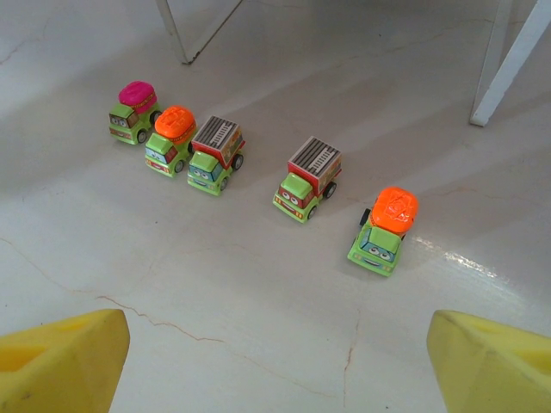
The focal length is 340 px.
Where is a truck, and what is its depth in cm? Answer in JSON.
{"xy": [314, 168], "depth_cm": 22.5}
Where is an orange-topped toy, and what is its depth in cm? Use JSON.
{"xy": [385, 224], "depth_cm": 20.5}
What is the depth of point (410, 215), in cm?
20.4
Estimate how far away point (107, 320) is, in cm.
8.4
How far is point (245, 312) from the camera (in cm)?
21.9
